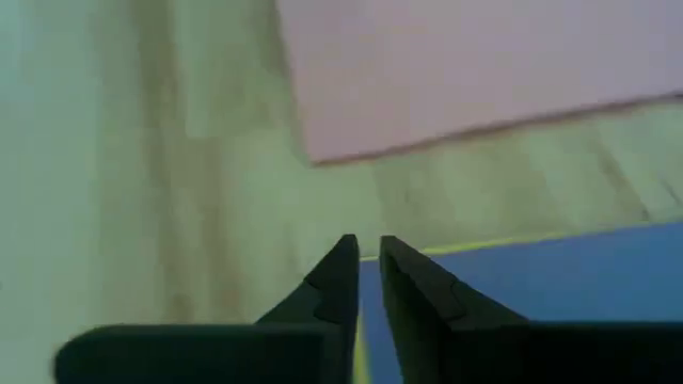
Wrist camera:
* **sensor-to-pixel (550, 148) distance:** 187 mm
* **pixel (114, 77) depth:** 195 mm
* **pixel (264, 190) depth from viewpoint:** 173 mm
